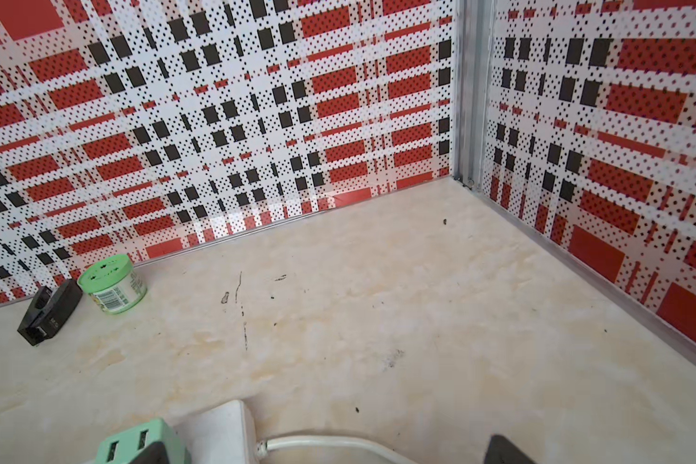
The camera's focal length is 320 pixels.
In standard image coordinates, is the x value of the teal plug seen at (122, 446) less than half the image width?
Yes.
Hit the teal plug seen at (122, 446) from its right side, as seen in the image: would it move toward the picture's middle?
No.
